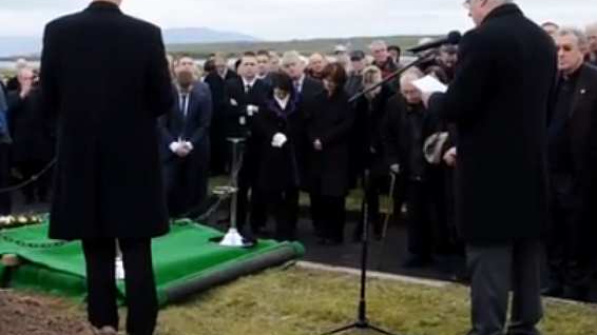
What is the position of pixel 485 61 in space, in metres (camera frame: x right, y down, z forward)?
(0.94, -0.53, 5.55)

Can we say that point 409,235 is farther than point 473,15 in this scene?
Yes

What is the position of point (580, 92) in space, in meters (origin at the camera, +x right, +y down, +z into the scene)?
(2.00, -0.53, 7.84)

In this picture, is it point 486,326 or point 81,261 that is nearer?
point 486,326

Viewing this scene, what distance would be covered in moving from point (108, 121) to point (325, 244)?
18.6 feet

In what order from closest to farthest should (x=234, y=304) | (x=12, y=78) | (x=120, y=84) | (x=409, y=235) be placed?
(x=120, y=84)
(x=234, y=304)
(x=409, y=235)
(x=12, y=78)

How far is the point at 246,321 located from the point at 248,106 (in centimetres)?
445

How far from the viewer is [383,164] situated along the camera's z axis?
1074 centimetres

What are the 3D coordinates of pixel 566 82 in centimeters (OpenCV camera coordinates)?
(192, -61, 792)

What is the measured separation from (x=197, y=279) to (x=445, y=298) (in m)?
1.72

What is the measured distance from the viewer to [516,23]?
565cm

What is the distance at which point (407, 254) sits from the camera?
10.1 m

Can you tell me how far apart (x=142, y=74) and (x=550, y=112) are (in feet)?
11.9

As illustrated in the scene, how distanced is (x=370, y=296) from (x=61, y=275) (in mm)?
2169

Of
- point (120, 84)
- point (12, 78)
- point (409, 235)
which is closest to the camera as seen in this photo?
point (120, 84)

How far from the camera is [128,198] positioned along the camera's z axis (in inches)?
219

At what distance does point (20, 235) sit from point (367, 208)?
12.3ft

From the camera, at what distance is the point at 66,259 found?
8145 millimetres

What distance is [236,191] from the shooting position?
33.6 feet

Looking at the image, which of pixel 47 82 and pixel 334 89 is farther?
pixel 334 89

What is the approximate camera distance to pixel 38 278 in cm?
788

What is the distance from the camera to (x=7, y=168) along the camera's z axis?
12770 millimetres

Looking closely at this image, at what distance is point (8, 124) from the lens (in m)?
13.7
